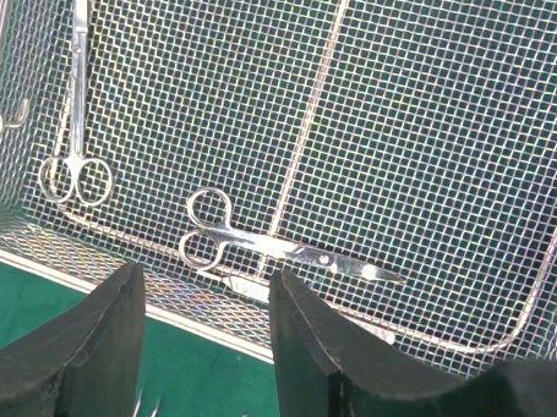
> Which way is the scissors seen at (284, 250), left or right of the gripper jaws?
Right
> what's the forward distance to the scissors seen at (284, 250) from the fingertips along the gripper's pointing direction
About 110 mm
